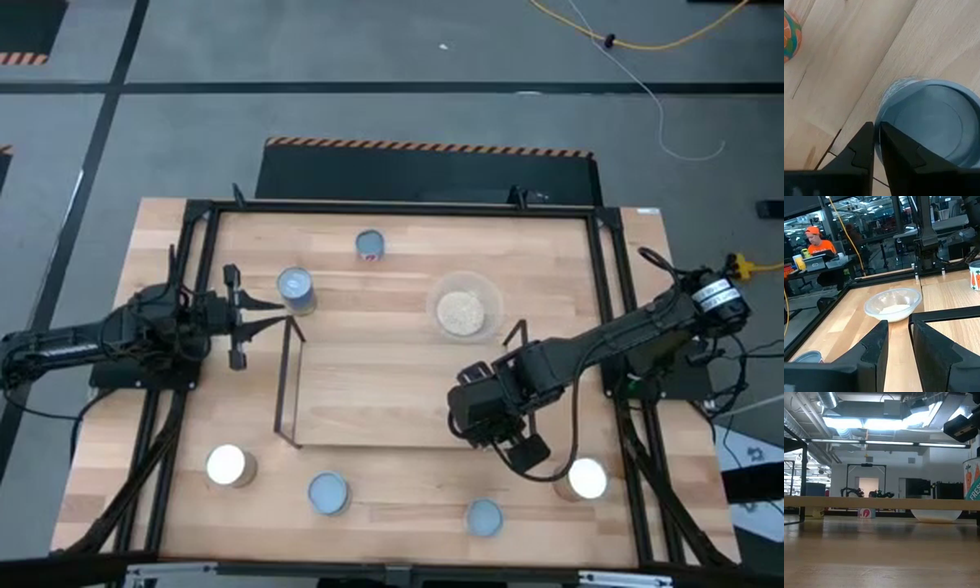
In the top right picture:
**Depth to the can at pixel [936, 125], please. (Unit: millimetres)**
116 millimetres, roughly.

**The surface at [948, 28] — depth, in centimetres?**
15.3 centimetres, roughly.

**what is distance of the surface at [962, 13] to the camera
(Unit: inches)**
Somewhere near 5.9 inches.

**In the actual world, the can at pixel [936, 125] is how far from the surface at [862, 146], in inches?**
Estimated: 2.4 inches.

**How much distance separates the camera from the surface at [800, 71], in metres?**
The camera is 0.201 metres from the surface at [800, 71].

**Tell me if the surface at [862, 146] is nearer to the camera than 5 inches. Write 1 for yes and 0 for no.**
1

